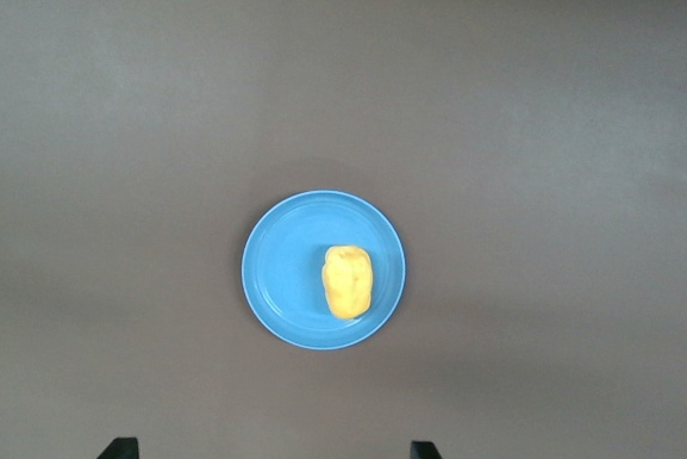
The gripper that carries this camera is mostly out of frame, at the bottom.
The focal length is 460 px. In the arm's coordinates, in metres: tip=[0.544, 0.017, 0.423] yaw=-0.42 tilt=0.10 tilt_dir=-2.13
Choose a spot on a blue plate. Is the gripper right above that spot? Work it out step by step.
Blue plate: at (288, 242)
Where the gripper would land: (301, 258)
Error right in the image ≈ -0.014 m
Error up in the image ≈ 0.020 m
Image right, in the arm's axes = (cos(yaw), sin(yaw)) = (cos(-0.42), sin(-0.42)) = (0.913, -0.408)
Image up, in the arm's axes = (-sin(yaw), cos(yaw)) = (0.408, 0.913)
Move = error right × image right + error up × image up = -0.014 × (0.913, -0.408) + 0.020 × (0.408, 0.913) = (-0.005, 0.024) m
Goal = tip + move = (0.544, 0.017) + (-0.005, 0.024) = (0.539, 0.041) m
Distance to move = √((-0.005)² + 0.024²) = 0.025 m
Lined up (within 0.02 m)? 0.025 ≥ 0.02, so no
